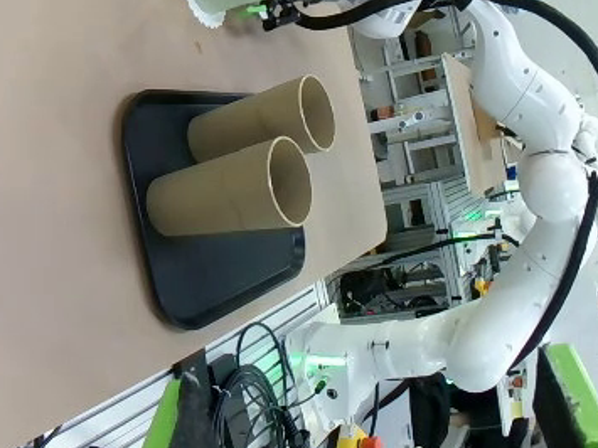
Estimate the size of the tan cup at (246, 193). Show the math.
True size ≈ 17.4 cm
Opposite edges: (150, 221), (309, 176)
Apparent size = sqrt((309 - 150)^2 + (221 - 176)^2) = 165 px
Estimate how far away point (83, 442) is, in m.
0.640
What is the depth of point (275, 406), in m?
1.001
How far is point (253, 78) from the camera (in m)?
0.868
